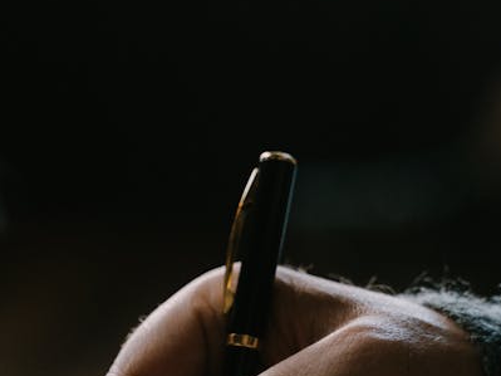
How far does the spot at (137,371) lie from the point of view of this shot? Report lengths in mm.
578 mm.
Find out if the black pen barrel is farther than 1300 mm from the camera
No.
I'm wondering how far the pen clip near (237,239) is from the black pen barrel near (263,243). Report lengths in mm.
7 mm.
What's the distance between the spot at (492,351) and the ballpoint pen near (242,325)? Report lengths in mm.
68 mm.
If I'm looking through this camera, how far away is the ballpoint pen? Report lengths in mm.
552 mm.
